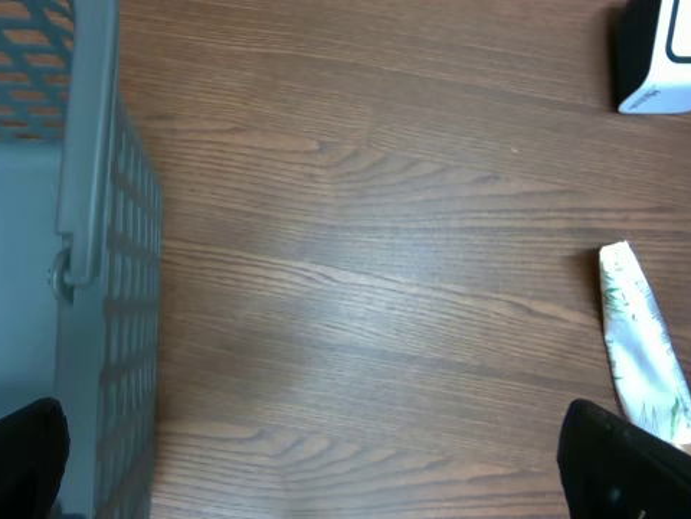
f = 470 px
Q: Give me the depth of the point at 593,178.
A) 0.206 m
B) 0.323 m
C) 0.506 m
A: C
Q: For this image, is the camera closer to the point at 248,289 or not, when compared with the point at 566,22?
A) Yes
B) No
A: A
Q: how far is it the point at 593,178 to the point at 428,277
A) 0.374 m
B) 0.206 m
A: B
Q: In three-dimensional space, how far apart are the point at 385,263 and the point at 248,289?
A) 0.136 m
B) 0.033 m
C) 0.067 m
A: A
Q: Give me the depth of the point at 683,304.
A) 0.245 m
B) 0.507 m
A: B
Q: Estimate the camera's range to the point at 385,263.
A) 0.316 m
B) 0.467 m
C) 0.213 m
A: B
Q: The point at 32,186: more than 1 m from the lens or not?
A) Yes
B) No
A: B
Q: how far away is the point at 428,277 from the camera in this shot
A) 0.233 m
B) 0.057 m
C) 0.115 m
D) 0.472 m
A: D
